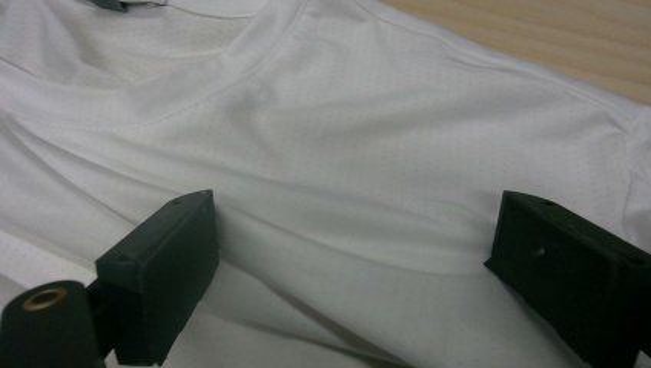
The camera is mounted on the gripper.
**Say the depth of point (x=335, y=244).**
That's 0.128 metres.

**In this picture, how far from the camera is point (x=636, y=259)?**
Roughly 0.062 metres.

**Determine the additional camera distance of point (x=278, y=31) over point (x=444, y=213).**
Something like 0.026 metres.

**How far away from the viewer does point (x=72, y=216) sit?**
0.133 metres or so.

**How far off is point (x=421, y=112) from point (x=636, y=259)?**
Roughly 0.088 metres in a straight line.

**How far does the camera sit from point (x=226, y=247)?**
The depth is 0.112 metres.

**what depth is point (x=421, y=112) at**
About 0.136 metres.

